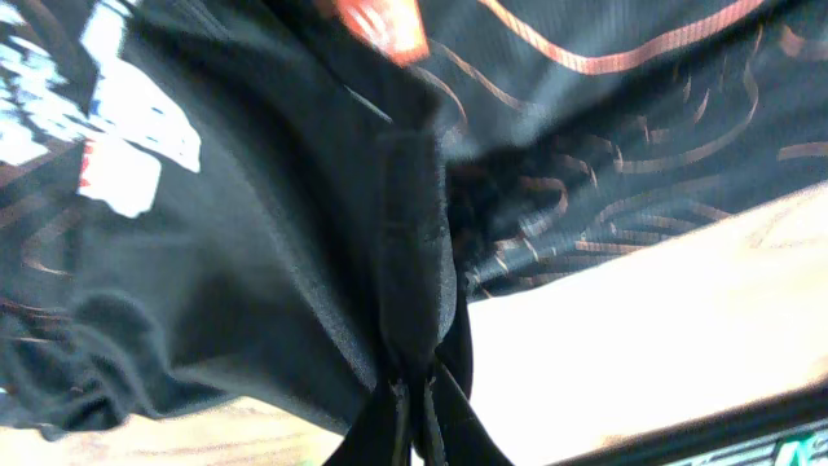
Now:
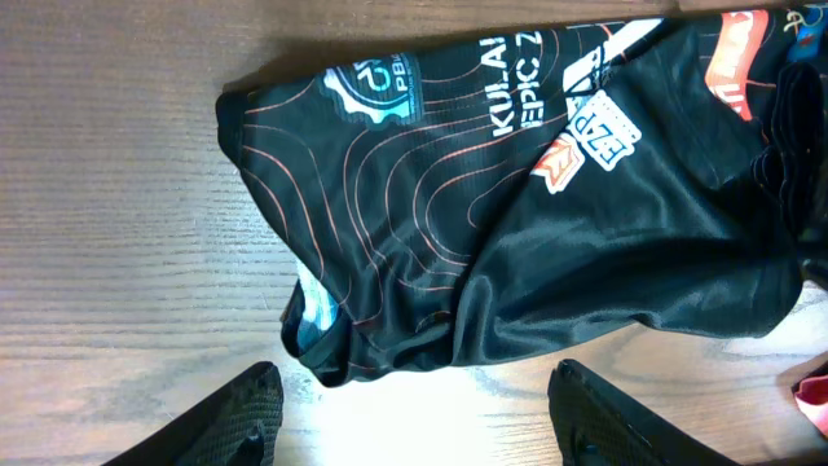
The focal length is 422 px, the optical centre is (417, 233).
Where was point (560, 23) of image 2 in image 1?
out of view
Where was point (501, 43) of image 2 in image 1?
out of view
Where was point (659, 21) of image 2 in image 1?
out of view
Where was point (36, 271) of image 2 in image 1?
out of view
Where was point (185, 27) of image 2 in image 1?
out of view
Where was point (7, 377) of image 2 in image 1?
out of view
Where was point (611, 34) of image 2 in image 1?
out of view
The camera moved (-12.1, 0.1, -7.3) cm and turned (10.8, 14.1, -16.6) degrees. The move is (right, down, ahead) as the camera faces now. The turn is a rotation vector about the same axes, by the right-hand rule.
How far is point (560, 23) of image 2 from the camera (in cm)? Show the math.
Match in image 1: out of view, so can't triangulate
Depth by eye: about 19.9 cm
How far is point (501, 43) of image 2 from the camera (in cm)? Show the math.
Match in image 1: out of view, so can't triangulate
Depth by eye: about 19.3 cm
